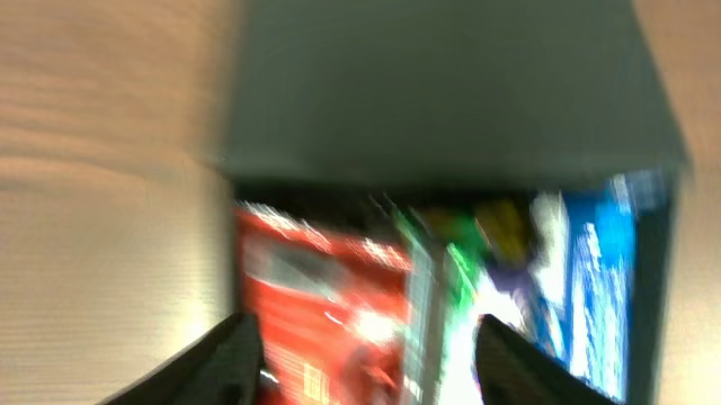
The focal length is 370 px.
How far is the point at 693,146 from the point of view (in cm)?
23.4

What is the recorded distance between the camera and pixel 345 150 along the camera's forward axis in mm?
142

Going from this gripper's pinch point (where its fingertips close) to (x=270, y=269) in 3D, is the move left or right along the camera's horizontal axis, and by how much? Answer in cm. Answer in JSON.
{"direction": "left", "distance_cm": 4.0}

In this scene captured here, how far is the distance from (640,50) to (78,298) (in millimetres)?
333

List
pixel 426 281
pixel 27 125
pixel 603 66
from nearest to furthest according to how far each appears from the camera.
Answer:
1. pixel 426 281
2. pixel 603 66
3. pixel 27 125

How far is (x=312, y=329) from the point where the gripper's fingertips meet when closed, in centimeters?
6.9

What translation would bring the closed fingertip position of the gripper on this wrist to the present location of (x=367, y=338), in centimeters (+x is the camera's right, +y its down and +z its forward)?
(0.3, 2.3, 5.9)

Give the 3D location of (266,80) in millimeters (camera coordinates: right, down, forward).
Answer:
(-40, -51, 152)

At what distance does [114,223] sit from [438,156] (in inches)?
7.62

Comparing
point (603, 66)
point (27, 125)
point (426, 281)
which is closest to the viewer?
point (426, 281)

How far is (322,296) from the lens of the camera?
15.7 centimetres

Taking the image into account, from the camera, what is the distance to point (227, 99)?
0.213m

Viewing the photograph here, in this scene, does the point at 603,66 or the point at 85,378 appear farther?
the point at 85,378

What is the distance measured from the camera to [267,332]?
16.4 centimetres

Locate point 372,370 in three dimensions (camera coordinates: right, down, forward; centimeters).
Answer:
(0.4, 7.1, 15.5)

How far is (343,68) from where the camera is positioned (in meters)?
0.157

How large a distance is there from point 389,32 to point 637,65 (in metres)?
0.116

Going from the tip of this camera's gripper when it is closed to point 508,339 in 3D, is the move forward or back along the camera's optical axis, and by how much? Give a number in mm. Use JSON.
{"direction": "back", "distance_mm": 18}

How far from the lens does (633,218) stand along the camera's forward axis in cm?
15.4

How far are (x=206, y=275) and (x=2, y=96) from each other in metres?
0.150

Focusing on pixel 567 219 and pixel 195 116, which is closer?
pixel 567 219

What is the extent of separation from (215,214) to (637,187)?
0.213 meters

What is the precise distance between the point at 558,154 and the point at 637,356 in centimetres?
10.8

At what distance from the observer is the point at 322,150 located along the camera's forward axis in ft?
0.464

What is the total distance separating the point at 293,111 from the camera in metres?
0.147

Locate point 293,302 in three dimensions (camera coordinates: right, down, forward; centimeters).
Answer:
(-3.0, 4.3, 15.9)

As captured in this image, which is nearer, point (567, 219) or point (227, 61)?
point (567, 219)
